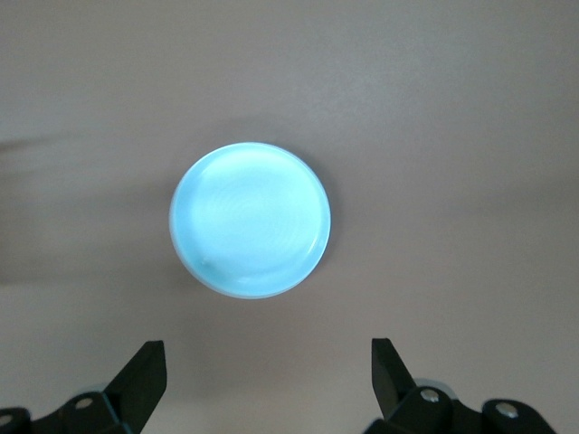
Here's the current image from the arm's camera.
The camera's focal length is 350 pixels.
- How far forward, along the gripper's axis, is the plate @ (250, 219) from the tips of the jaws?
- 26.4 cm
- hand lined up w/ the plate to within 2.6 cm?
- no
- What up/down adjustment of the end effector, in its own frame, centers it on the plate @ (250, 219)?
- up: 2.8 cm
